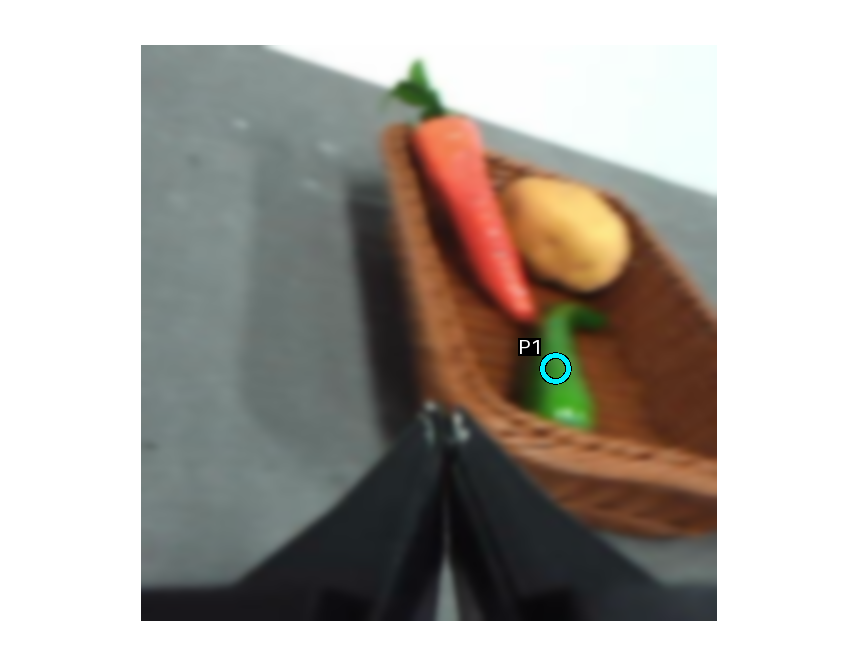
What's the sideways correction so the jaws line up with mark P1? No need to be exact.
right by 5 centimeters
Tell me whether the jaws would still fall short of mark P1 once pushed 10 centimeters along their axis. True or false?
true
